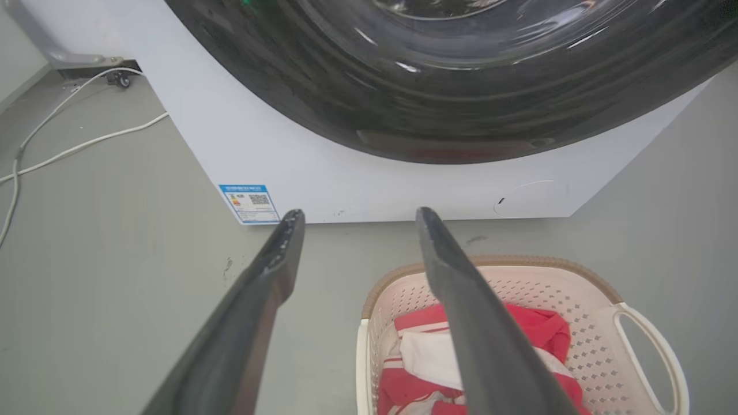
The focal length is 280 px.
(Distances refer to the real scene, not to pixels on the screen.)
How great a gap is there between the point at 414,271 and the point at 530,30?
27.4cm

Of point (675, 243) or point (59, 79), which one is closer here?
point (675, 243)

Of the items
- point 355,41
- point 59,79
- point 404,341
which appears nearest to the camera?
point 355,41

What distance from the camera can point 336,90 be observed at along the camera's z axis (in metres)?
0.27

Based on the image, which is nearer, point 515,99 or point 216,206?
point 515,99

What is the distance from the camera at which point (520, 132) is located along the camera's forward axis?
297 mm

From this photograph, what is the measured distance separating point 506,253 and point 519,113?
325 mm

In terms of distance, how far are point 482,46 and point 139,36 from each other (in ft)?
1.05

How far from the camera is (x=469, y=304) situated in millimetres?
66

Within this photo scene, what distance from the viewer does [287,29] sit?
0.760ft

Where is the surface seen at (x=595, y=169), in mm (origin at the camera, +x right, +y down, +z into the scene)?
(346, -46, 423)

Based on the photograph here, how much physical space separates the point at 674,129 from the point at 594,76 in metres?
0.79

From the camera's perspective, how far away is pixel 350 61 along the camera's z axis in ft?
0.86

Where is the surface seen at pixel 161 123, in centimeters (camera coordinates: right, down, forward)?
(-56.8, -20.8, 76.4)

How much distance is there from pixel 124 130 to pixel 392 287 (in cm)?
85.6

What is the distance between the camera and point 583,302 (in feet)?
1.15

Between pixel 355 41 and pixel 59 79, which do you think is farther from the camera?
pixel 59 79

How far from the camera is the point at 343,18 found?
0.812 feet

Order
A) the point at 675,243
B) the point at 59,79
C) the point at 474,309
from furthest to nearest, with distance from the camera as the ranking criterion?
the point at 59,79 > the point at 675,243 > the point at 474,309

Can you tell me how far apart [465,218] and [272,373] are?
1.348 feet

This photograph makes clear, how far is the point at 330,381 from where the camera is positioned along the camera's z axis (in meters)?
0.41

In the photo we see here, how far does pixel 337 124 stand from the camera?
0.30 m

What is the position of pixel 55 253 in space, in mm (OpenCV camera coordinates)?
(-630, 109, 537)
